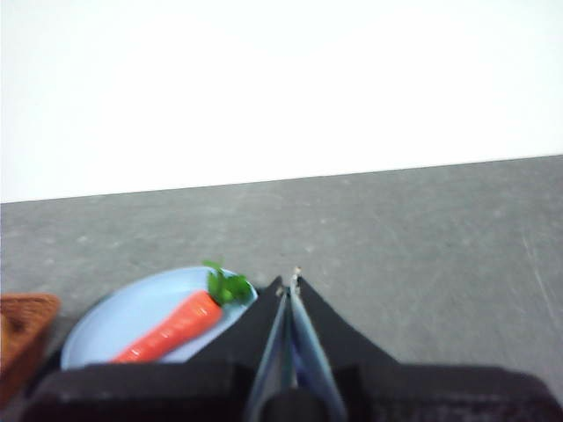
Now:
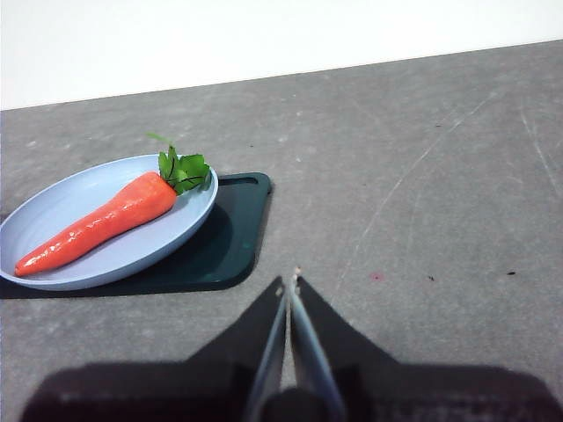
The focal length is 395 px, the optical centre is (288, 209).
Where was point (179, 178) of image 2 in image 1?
[225, 297]
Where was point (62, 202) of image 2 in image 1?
[120, 311]
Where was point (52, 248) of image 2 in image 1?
hidden
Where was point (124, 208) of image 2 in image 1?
[179, 327]
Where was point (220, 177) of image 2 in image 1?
[258, 291]
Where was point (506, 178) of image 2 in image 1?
[510, 307]
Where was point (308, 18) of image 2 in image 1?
[330, 132]
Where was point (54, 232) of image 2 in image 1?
[114, 341]
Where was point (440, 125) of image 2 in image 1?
[450, 243]
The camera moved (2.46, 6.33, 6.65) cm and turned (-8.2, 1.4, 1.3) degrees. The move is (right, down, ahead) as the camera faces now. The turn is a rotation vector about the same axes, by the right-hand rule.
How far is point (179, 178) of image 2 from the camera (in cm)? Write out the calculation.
In image 1: (225, 297)
Lens distortion: small
Without the rotation = (225, 297) rotated by (8.2, -1.4, -1.3) degrees = (218, 241)
Shift in y = 241 - 178 = 63 px
Pixels from centre = 241 - 209 = 32 px
Depth = (focal length × move down - pixels from centre × move ahead) / shift = (395 × 6.33 - 32 × 6.65) / 63 = (2500.35 - 212.8) / 63 = 2287.55 / 63 = 36.3 cm
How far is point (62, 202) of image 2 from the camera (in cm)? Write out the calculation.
In image 1: (120, 311)
Lens distortion: small
Without the rotation = (120, 311) rotated by (8.2, -1.4, -1.3) degrees = (115, 257)
Shift in y = 257 - 202 = 55 px
Pixels from centre = 257 - 209 = 48 px
Depth = (focal length × move down - pixels from centre × move ahead) / shift = (395 × 6.33 - 48 × 6.65) / 55 = (2500.35 - 319.2) / 55 = 2181.15 / 55 = 39.7 cm
